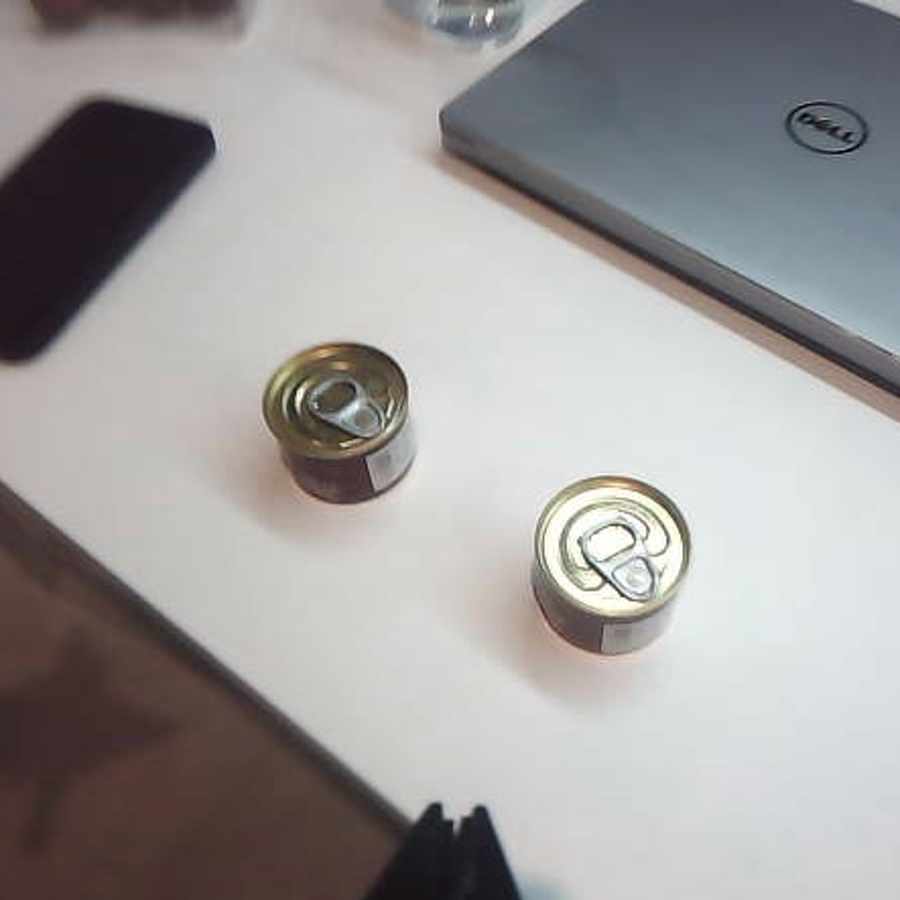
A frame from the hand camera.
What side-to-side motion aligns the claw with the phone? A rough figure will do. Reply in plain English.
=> The side-to-side move that centers the gripper on the phone is 24cm to the left.
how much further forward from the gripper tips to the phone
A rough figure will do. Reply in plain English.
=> The fingertips would come level with the phone after a forward move of 33cm.
